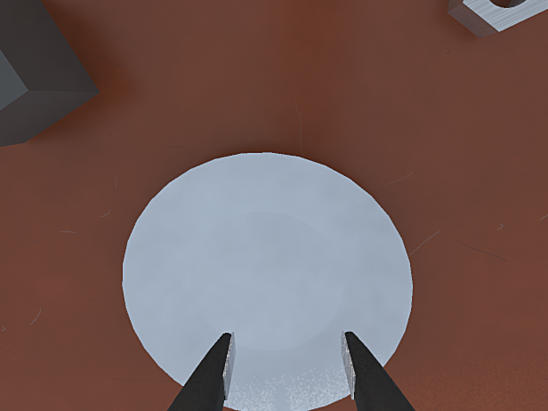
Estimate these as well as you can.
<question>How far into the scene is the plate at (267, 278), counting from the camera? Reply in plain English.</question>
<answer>0.239 meters.</answer>
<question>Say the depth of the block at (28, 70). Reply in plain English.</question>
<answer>About 0.167 meters.</answer>
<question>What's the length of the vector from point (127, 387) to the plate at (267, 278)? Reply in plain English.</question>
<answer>My estimate is 0.142 meters.</answer>
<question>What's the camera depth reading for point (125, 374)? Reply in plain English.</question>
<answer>Close to 0.273 meters.</answer>
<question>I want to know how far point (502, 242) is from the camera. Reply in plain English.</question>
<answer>Estimated at 0.226 meters.</answer>
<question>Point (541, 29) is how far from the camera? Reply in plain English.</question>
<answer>The depth is 0.194 meters.</answer>
